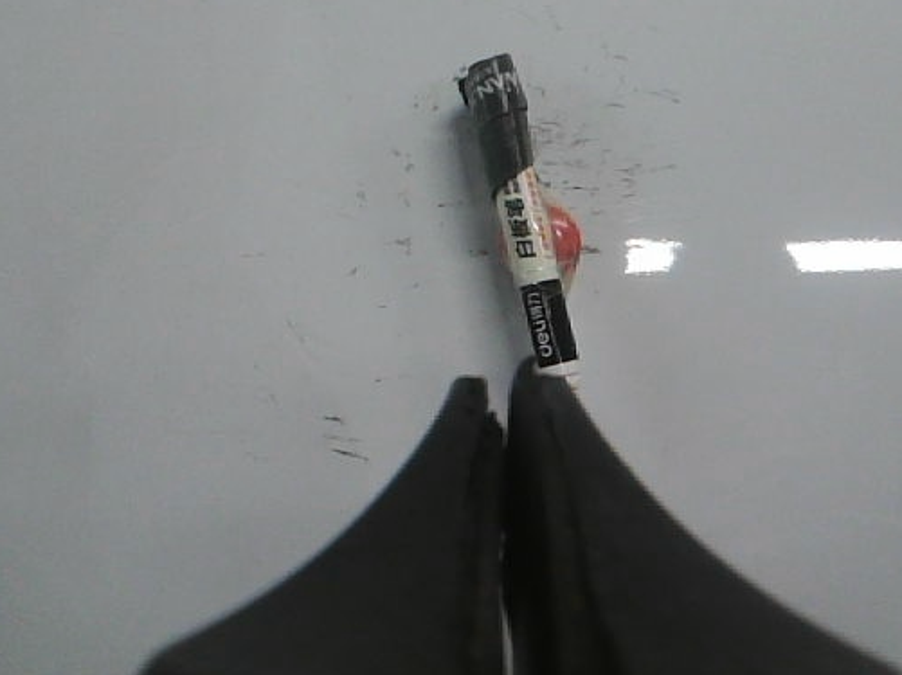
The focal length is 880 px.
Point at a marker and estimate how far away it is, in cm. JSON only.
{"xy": [490, 85], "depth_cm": 29.9}
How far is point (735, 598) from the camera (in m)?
0.070
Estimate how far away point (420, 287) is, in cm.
32.1
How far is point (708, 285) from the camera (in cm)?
31.7
